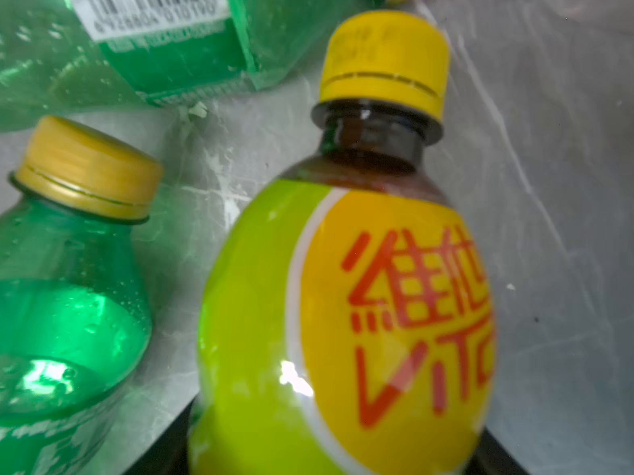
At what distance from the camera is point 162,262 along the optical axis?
4.57 inches

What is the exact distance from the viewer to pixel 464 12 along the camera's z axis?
0.094 metres

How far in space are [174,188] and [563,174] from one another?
5.83 inches

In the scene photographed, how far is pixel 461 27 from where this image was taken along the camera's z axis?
94mm

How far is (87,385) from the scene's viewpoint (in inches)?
3.11

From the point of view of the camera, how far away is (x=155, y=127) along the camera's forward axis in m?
0.112

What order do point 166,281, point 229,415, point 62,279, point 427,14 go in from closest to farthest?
point 229,415 → point 62,279 → point 427,14 → point 166,281

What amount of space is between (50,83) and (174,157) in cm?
4.5

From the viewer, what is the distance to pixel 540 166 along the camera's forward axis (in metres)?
0.094

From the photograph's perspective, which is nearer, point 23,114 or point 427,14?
point 23,114

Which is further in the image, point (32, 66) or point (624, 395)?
point (624, 395)

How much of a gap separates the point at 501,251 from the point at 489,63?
0.064 metres

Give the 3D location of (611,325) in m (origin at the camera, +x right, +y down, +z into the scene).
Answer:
(0.107, 0.030, 0.095)

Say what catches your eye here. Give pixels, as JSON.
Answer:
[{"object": "yellow-green bottle", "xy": [338, 313]}]

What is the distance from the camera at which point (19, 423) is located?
0.069 m

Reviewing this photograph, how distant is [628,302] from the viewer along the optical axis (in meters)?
0.094

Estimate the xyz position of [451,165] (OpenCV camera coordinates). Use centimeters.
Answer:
(5.0, -2.5, 9.8)

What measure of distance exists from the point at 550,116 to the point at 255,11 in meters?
0.103
